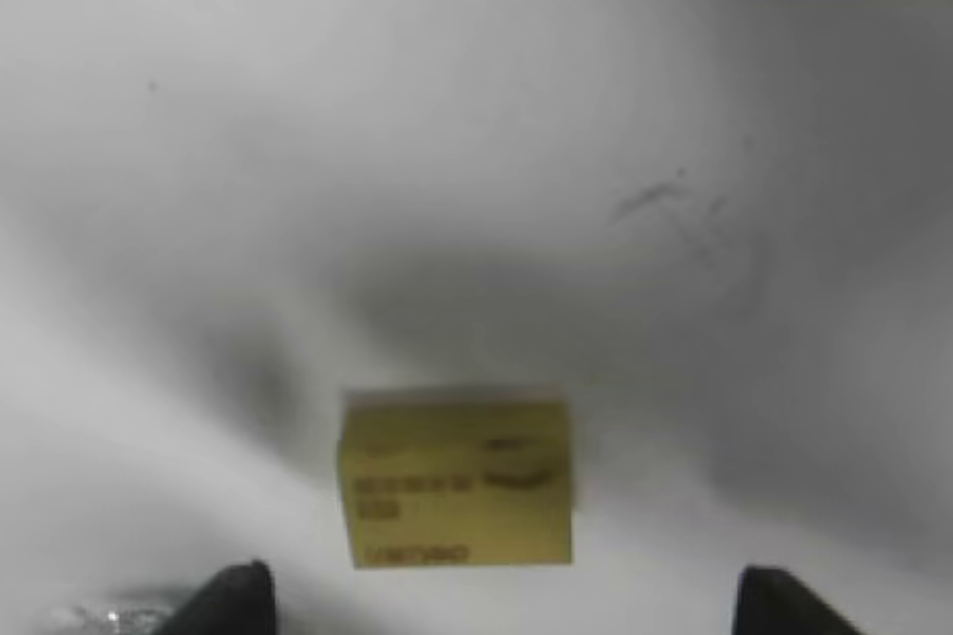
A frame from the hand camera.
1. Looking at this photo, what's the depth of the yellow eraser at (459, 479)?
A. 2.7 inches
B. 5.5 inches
B
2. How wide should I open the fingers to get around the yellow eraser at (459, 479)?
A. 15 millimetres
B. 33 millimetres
B
